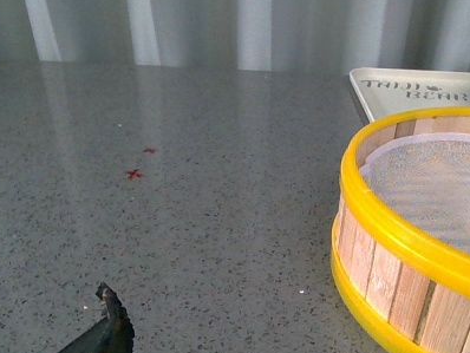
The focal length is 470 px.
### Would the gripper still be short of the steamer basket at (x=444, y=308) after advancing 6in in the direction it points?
no

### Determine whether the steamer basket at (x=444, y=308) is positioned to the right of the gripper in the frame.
yes

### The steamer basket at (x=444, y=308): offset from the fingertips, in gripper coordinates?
2.3in right, 2.2in down, 2.9in forward

